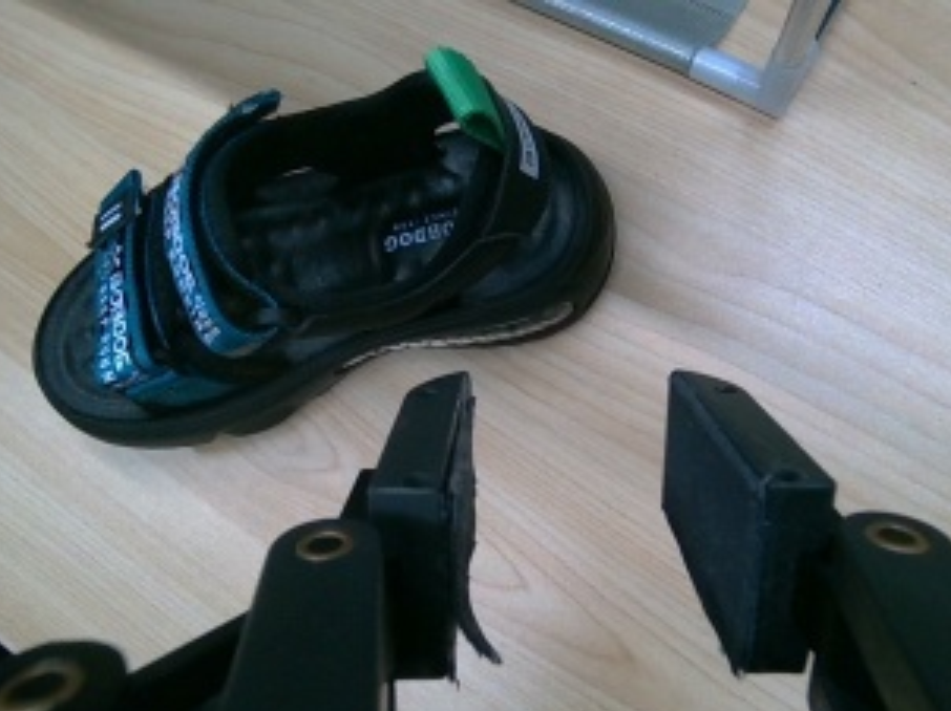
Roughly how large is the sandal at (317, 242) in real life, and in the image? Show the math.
Real size ≈ 18.3 cm
Edges: (37, 335), (584, 154)
Apparent size = sqrt((584 - 37)^2 + (335 - 154)^2) = 576 px
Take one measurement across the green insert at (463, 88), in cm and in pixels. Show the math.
Real size ≈ 2.4 cm
Edges: (441, 49), (499, 150)
Apparent size = sqrt((499 - 441)^2 + (150 - 49)^2) = 116 px
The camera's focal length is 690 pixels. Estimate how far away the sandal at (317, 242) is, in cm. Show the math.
Depth = focal length * real size / apparent size = 690 * 18.3 / 576 = 21.9 cm
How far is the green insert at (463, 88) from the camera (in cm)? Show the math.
Depth = focal length * real size / apparent size = 690 * 2.4 / 116 = 14.3 cm
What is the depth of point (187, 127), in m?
0.267
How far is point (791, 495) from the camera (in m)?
0.072
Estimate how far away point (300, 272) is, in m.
0.223
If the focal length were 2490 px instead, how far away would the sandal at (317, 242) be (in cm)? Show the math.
Depth = focal length * real size / apparent size = 2490 * 18.3 / 576 = 79.1 cm
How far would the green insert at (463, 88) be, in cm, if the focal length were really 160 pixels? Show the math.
Depth = focal length * real size / apparent size = 160 * 2.4 / 116 = 3.3 cm
